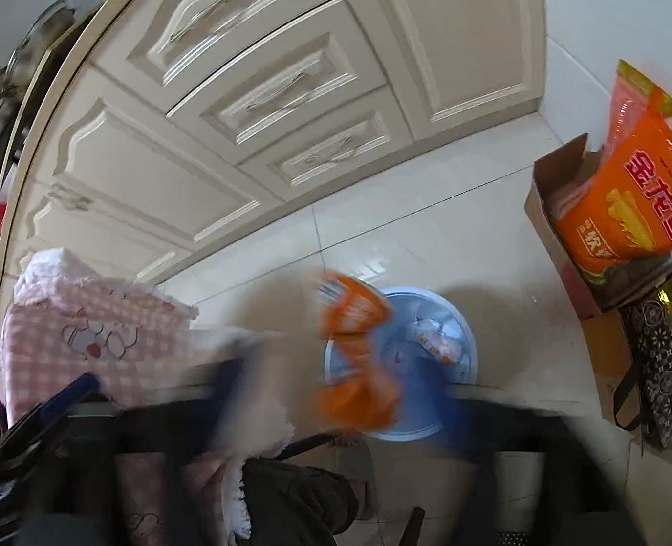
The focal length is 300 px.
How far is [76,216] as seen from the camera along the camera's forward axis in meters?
0.641

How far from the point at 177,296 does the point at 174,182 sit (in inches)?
25.07

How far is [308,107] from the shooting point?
0.561 meters

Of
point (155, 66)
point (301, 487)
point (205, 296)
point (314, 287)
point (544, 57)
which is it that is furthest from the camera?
point (205, 296)

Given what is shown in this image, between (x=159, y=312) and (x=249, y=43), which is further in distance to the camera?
(x=159, y=312)

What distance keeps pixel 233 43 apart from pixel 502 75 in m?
0.595

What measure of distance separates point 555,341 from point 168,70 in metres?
0.976

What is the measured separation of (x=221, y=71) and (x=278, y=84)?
116mm

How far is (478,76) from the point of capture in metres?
0.528

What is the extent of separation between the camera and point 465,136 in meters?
0.757

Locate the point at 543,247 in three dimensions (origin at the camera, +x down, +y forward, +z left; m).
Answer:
(-0.057, 0.612, -0.510)

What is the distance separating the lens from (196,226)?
874 millimetres

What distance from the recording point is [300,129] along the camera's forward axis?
614mm

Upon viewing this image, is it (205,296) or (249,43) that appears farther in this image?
(205,296)

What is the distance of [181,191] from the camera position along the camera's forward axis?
2.313 feet

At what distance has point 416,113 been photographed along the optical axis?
0.626m

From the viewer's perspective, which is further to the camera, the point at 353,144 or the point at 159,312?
the point at 353,144

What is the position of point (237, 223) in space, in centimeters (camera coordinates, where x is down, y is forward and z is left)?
(-15.4, 89.9, 30.7)

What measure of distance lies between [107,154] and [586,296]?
3.404ft

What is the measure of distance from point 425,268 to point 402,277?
6.5 cm

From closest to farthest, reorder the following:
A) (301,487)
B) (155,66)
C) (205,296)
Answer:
(301,487), (155,66), (205,296)

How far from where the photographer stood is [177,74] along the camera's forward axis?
0.401 metres

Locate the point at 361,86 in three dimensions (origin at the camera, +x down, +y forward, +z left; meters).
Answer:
(-0.378, 0.531, -0.055)
